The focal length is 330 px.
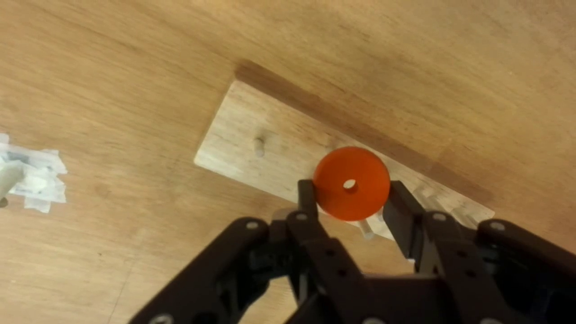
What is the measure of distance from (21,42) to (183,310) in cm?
15.0

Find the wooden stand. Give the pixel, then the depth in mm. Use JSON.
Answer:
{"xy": [231, 122], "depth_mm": 183}

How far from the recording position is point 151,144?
0.185 metres

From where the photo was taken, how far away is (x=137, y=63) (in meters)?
0.163

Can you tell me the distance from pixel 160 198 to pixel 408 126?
0.528ft

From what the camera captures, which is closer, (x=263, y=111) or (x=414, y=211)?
(x=414, y=211)

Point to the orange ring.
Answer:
[335,166]

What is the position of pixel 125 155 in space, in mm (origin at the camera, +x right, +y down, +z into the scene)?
(-92, -5, 186)

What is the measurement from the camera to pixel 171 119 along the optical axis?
18.0 centimetres

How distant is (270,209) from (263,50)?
103mm

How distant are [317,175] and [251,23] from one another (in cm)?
8.2

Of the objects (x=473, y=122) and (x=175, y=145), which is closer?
(x=175, y=145)

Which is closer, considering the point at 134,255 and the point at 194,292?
the point at 194,292

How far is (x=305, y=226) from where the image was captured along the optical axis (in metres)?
0.119

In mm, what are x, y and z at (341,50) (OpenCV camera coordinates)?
(28, -61, 177)

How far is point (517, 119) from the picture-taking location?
0.723 feet

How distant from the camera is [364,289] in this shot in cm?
7.9

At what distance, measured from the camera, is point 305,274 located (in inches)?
3.92

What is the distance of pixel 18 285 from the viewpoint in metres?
0.218
